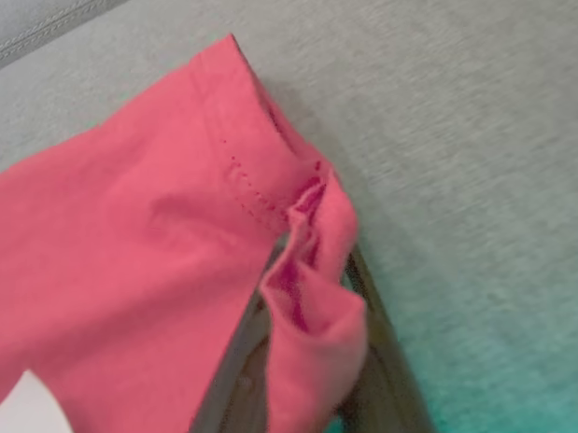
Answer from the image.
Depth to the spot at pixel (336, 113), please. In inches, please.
5.4
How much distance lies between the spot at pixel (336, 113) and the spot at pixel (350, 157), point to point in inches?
0.7
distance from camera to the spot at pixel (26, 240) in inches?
5.5
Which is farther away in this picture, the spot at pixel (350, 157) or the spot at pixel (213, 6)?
spot at pixel (213, 6)
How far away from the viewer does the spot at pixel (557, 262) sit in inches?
3.6
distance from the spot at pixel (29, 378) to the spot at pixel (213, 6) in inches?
6.7
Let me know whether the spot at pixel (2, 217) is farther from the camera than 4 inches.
yes
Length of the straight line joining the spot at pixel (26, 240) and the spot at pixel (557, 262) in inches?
5.6
